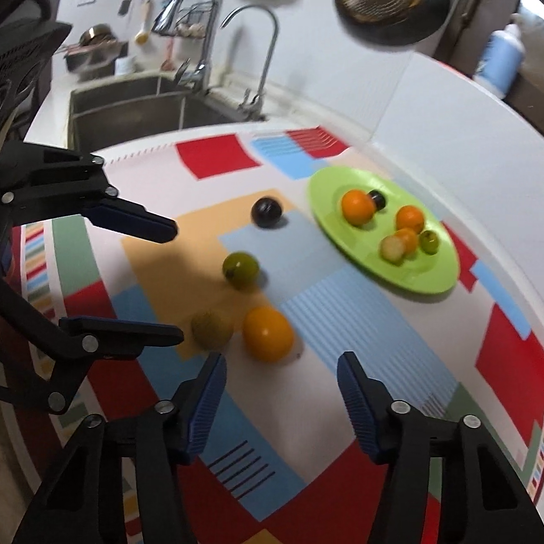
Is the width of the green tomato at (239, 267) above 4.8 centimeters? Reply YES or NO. NO
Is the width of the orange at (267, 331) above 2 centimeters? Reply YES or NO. YES
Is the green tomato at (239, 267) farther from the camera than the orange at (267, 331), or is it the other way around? the green tomato
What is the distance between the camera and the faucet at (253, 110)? ~43.2 centimeters
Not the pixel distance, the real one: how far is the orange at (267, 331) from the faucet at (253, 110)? ~47.8 centimeters
